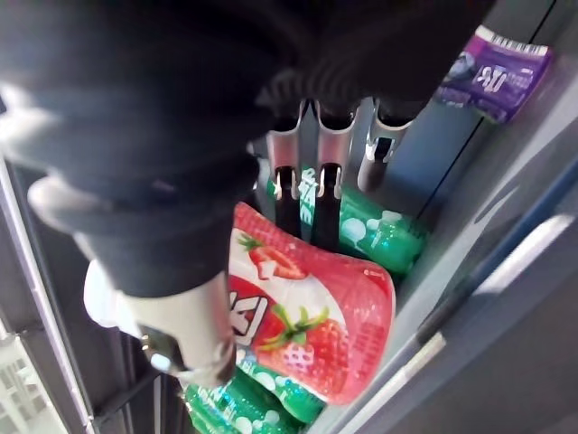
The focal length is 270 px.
Estimate depth: point <218, 249>.
(a) 0.066 metres
(b) 0.039 metres
a
Point <555, 111> — depth?
(a) 0.028 metres
(b) 0.127 metres
(c) 0.046 metres
(d) 0.077 metres
b
Could you estimate how far point <15, 42> is from the camera?
(a) 0.137 metres
(b) 0.036 metres
(c) 0.088 metres
(d) 0.056 metres
b
How far is point <373, 71> from where the picture was taken?
(a) 0.062 metres
(b) 0.031 metres
(c) 0.121 metres
a
